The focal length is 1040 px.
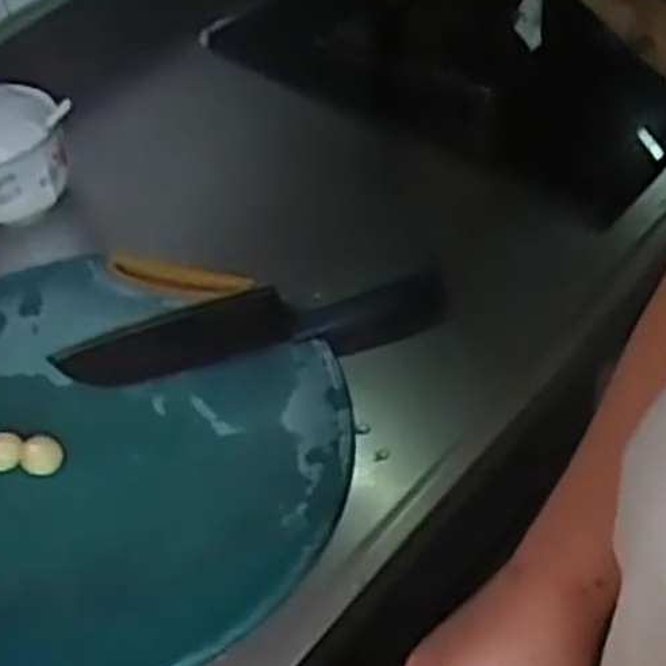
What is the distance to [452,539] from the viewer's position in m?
0.716

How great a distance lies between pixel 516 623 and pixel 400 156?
1.757 ft

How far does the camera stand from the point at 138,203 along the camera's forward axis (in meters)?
0.882

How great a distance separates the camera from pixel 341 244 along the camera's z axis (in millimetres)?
956

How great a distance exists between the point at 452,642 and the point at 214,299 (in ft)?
1.237

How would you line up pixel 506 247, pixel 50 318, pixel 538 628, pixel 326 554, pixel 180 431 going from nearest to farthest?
pixel 538 628 < pixel 326 554 < pixel 180 431 < pixel 50 318 < pixel 506 247

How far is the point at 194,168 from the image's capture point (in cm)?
87.0

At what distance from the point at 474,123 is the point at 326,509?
1.236ft

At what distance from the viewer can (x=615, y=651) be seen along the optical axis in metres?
0.373

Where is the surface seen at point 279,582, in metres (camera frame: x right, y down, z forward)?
(-0.032, 0.148, 0.614)

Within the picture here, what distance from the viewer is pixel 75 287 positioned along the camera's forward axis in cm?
78.8

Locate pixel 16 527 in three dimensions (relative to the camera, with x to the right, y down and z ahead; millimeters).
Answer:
(-195, 120, 651)

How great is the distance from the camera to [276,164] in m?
0.896

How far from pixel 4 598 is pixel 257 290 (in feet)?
0.902

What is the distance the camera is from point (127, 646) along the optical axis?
598mm

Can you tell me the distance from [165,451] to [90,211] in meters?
0.296

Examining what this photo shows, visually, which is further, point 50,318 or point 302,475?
point 50,318

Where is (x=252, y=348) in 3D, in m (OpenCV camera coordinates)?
(-0.056, 0.011, 0.741)

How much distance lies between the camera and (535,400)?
70.9 centimetres

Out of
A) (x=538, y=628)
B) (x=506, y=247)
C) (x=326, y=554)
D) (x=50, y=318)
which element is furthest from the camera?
(x=506, y=247)

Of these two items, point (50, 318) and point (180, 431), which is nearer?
point (180, 431)

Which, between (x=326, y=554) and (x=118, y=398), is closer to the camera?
(x=326, y=554)
